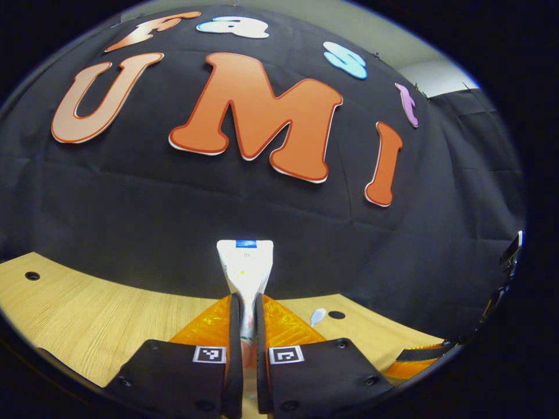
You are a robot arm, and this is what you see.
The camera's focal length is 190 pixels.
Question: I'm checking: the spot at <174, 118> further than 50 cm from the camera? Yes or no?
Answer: No.

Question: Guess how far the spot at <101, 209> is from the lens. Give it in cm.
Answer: 28.4 cm.

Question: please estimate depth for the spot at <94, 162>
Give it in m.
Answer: 0.253 m.

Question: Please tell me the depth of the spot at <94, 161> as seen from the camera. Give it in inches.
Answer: 9.9 in.

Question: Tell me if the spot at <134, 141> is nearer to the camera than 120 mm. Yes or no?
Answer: No.

